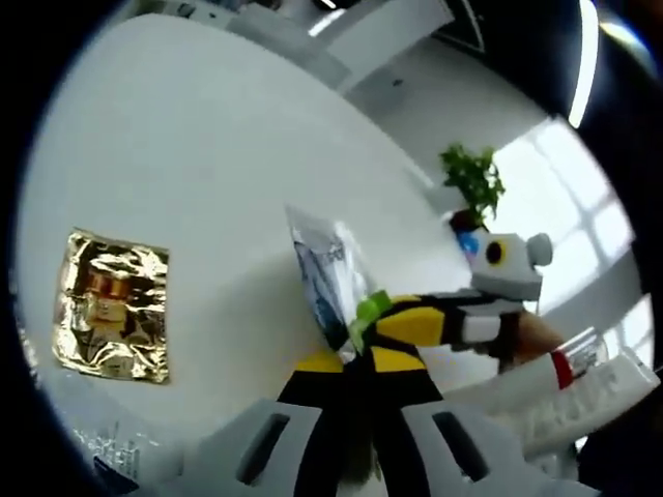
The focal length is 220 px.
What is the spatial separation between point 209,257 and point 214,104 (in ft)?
0.583

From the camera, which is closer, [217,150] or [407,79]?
[217,150]

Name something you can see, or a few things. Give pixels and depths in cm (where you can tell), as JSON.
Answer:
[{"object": "crinkled gold sachet", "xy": [105, 305]}, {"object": "potted plant", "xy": [471, 181], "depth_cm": 76.0}, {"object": "table", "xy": [186, 134], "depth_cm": 11.3}]

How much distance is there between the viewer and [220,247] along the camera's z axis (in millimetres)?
104

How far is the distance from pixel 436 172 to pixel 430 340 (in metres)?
2.508

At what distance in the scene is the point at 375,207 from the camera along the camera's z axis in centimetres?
30.0

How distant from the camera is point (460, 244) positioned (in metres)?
0.829

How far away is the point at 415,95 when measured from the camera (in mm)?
2173

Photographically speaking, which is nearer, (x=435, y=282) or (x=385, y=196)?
(x=435, y=282)

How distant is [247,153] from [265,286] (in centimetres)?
11.8

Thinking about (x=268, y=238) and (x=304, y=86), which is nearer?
(x=268, y=238)

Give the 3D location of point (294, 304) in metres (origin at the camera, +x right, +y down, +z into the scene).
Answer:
(-0.034, 0.029, 0.124)

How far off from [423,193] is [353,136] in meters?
0.402

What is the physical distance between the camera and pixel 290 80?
0.383 meters

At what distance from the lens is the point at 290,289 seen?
0.417 feet

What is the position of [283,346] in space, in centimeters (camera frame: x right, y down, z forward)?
(-3.6, 4.8, 10.4)

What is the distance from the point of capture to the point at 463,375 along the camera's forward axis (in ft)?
0.814

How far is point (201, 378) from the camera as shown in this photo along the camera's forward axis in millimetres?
65
